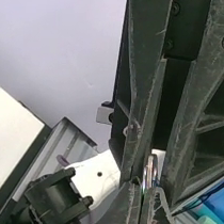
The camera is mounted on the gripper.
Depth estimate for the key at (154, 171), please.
16.0 centimeters.
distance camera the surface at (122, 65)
22.4 centimeters.
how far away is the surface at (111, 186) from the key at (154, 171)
42.0 centimeters.
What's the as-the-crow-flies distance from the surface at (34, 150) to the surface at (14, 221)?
18.7 centimeters.
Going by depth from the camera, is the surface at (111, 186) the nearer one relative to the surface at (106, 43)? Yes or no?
Yes.
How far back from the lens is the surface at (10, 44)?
83.9 centimeters.
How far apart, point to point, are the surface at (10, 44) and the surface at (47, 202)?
38.5 centimeters.
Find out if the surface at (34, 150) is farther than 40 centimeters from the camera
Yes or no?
Yes.
